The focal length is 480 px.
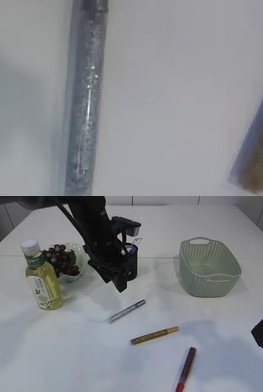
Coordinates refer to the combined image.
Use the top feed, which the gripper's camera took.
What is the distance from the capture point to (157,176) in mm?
250

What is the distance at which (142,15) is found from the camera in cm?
24.2

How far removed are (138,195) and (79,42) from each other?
8.6 centimetres

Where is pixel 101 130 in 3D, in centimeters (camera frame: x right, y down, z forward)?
(-1.5, 1.7, 24.4)

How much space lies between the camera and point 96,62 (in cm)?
23.3

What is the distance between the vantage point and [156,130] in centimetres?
24.8

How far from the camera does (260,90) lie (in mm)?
252

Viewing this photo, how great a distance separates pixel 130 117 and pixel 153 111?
0.040 ft

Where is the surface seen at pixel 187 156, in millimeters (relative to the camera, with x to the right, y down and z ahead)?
(29, 31, 251)

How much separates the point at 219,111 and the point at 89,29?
0.262 feet

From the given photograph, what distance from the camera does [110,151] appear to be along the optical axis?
0.246 metres

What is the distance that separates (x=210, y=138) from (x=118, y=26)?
7.5 cm

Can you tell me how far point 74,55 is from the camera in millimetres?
238

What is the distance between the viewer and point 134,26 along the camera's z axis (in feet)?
0.793
